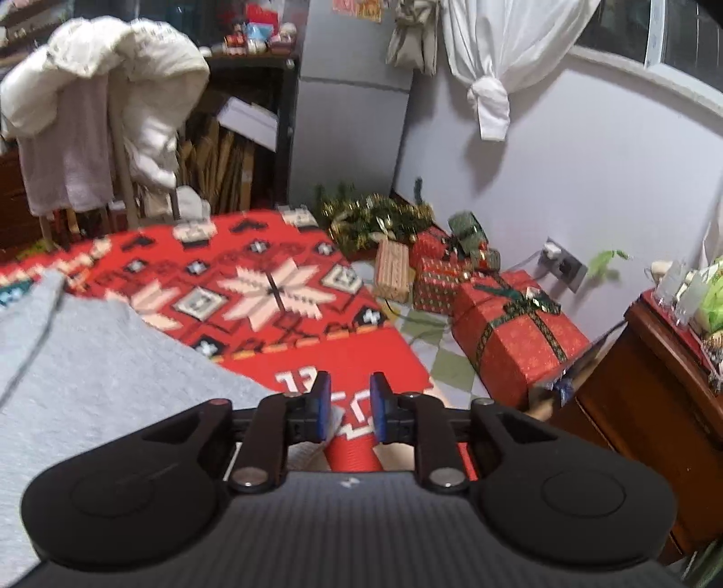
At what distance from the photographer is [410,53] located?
104.5 cm

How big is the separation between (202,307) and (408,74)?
142.1 cm

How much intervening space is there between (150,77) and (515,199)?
1.13 m

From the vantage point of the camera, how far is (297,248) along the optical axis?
1.096ft

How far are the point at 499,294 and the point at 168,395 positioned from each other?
82.7cm

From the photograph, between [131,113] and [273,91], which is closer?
[131,113]

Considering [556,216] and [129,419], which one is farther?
[556,216]

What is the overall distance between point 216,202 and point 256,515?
151.7cm

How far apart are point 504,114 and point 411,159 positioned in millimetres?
657

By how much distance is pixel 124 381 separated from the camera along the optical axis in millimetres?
179

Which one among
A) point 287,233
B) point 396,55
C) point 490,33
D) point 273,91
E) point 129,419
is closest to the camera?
point 129,419

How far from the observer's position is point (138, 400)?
0.17m

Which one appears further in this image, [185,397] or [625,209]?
[625,209]

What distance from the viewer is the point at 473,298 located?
2.765 feet

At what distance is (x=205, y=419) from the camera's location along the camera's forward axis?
76 millimetres

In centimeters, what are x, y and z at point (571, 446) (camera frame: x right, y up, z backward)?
(4.8, -3.2, -5.6)

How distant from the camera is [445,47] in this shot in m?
1.05

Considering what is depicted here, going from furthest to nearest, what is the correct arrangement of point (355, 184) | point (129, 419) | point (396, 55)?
1. point (355, 184)
2. point (396, 55)
3. point (129, 419)

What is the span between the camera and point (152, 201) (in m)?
1.22

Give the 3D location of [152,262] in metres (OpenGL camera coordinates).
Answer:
(-0.193, 0.034, -0.289)

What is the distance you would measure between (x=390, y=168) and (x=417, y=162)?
137 mm

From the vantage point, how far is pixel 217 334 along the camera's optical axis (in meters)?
0.23

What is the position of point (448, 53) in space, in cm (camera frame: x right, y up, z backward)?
(38.7, 94.3, -100.5)
